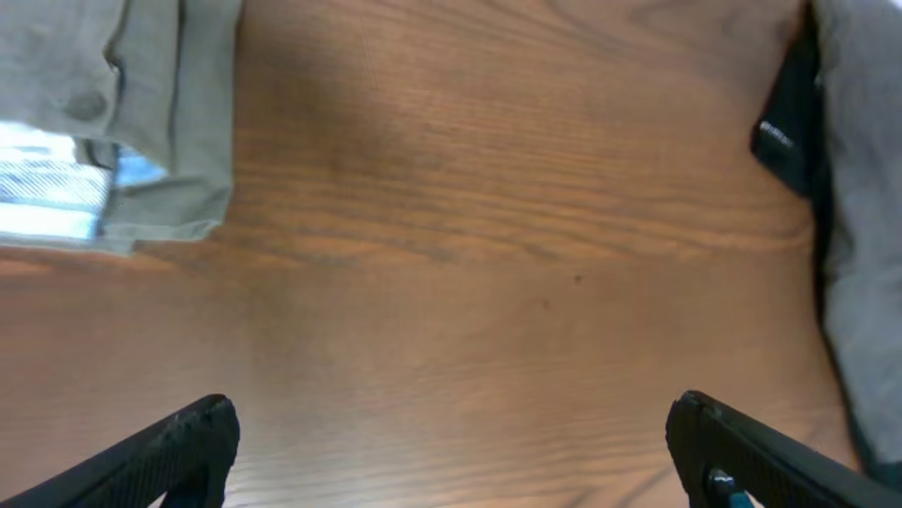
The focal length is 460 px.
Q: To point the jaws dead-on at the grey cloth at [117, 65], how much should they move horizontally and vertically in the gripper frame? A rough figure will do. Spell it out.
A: Eighteen centimetres to the left, then six centimetres up
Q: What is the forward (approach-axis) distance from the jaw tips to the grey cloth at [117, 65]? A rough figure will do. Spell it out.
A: Nineteen centimetres
